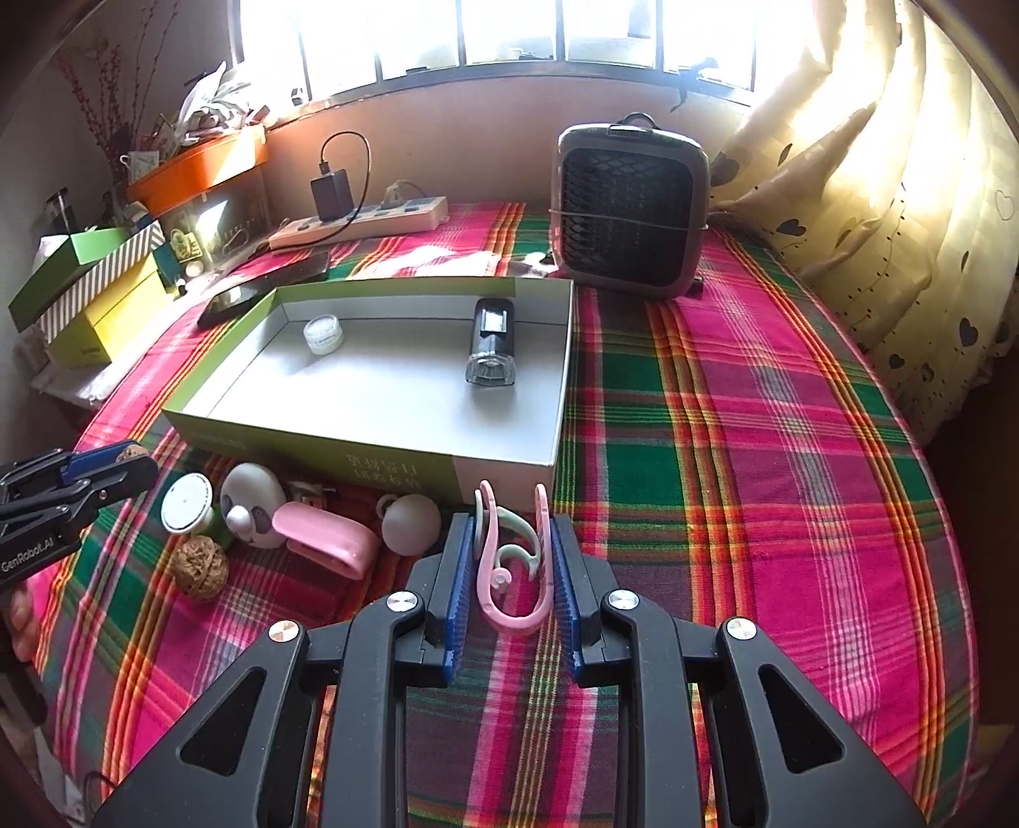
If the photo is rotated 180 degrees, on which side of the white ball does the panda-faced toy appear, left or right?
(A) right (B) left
A

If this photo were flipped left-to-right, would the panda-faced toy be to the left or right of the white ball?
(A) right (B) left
A

